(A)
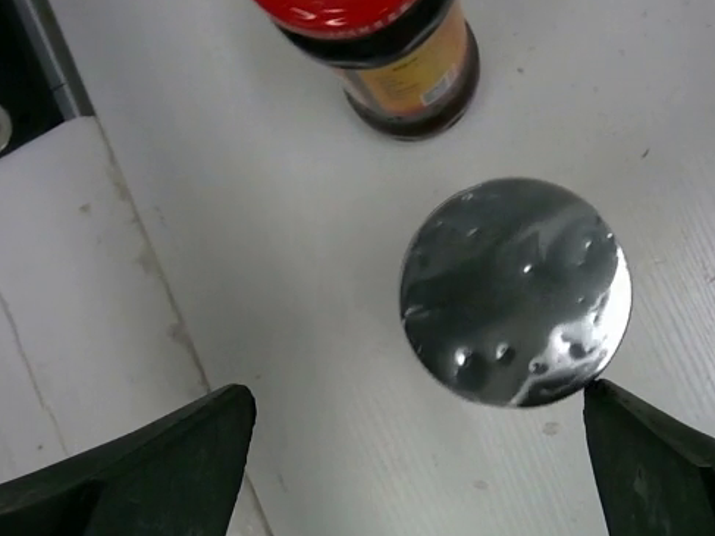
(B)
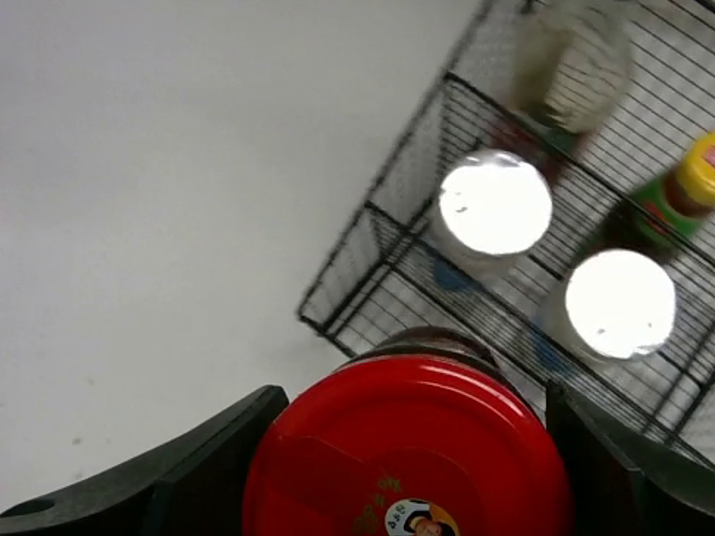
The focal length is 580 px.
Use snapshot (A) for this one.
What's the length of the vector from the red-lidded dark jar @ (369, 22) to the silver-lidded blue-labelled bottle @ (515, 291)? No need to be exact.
9 cm
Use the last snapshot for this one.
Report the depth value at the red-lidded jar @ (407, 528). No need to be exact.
10 cm
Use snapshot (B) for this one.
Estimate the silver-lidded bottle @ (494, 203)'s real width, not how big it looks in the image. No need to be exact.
6 cm
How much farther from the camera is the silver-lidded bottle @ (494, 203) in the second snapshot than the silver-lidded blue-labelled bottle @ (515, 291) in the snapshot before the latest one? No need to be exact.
15 cm
